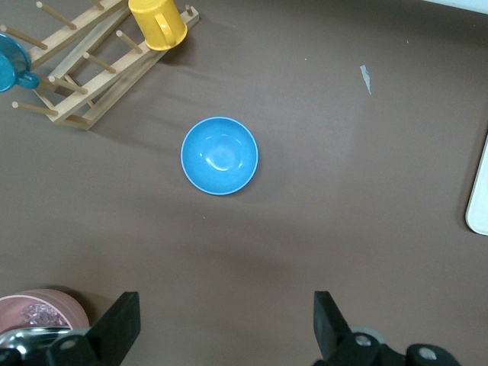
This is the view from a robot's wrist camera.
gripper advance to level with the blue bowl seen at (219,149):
39.3 cm
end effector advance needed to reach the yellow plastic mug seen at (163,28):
30.5 cm
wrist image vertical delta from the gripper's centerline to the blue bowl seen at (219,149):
9.7 cm up
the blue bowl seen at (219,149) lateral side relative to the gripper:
left
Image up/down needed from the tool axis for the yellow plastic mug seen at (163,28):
up
